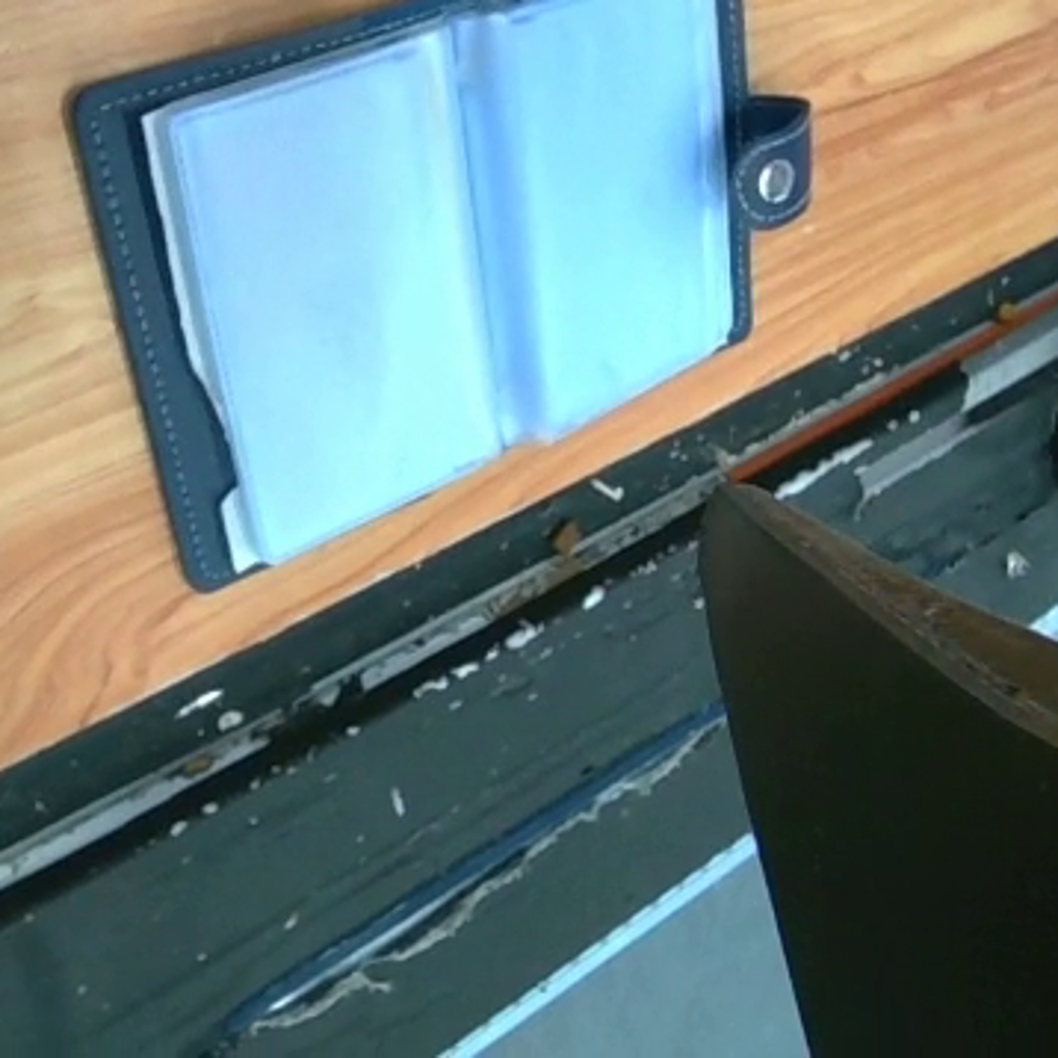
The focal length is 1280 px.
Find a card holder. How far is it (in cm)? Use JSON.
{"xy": [435, 193], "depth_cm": 25.3}
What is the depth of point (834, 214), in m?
0.336
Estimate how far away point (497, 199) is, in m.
0.261
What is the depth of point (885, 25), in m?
0.324
